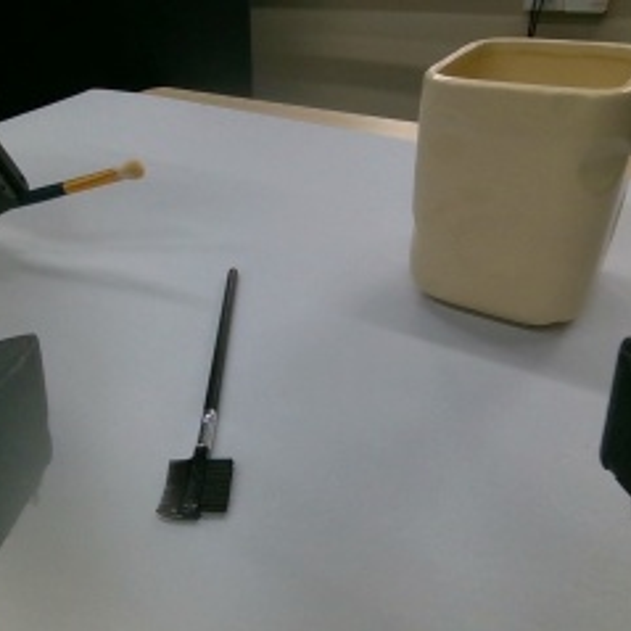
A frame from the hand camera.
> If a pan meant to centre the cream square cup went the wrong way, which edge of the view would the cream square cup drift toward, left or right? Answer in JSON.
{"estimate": "right"}
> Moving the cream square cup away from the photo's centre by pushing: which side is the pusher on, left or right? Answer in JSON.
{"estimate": "left"}
